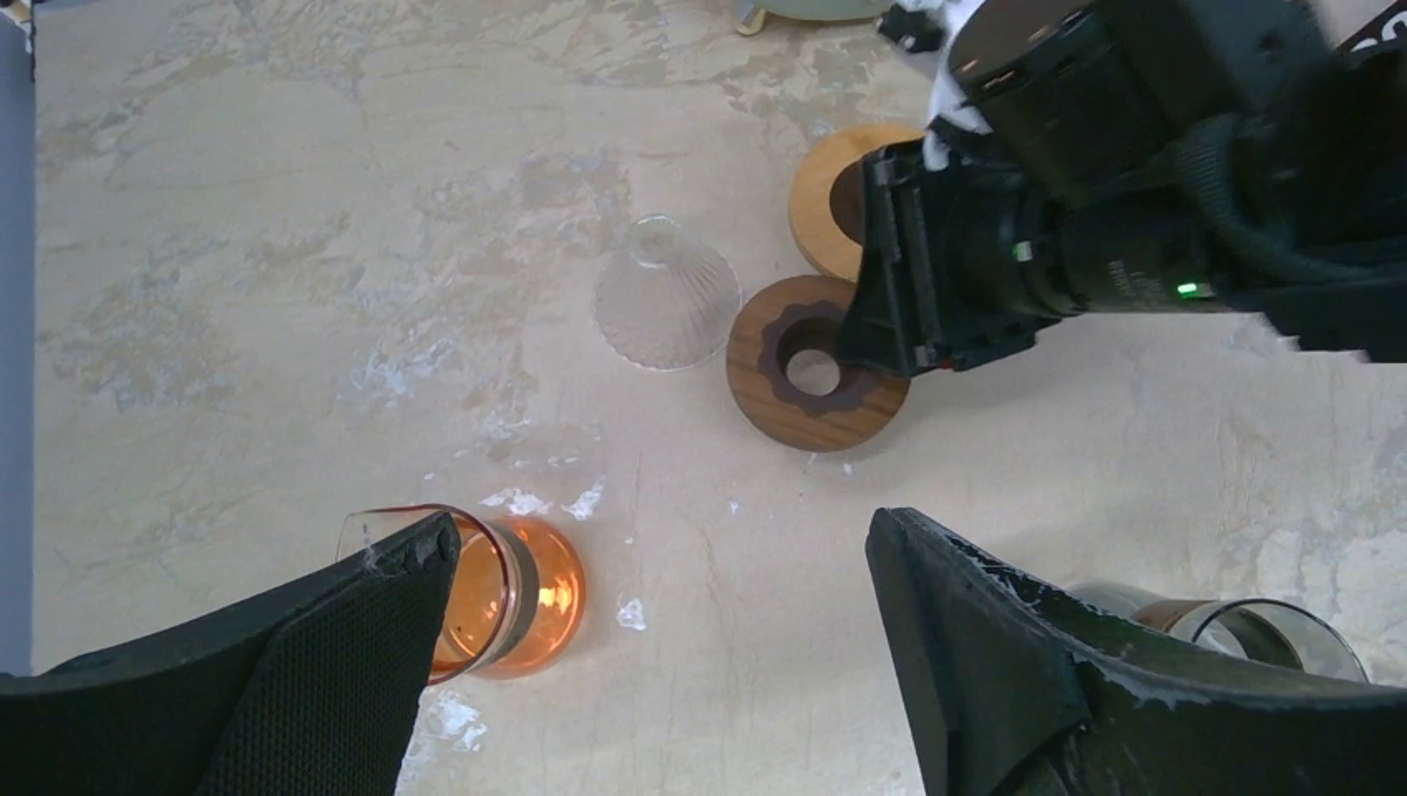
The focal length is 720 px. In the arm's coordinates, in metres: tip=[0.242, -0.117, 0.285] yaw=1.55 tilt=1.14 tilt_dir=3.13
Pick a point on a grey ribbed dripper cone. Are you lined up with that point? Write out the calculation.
Grey ribbed dripper cone: at (666, 289)
Where the gripper would land, going straight down: (706, 595)
Error right in the image: about -0.027 m
Error up in the image: about 0.189 m
Image right, in the arm's axes = (cos(yaw), sin(yaw)) = (cos(1.55), sin(1.55)) = (0.021, 1.000)
Image up, in the arm's axes = (-sin(yaw), cos(yaw)) = (-1.000, 0.021)
Move = error right * image right + error up * image up = -0.027 * (0.021, 1.000) + 0.189 * (-1.000, 0.021) = (-0.190, -0.023) m
Target = tip + move = (0.242, -0.117) + (-0.190, -0.023) = (0.052, -0.140) m
Length of the move = sqrt((-0.190)^2 + (-0.023)^2) = 0.191 m
Lined up (within 0.02 m)? 0.191 >= 0.02, so no
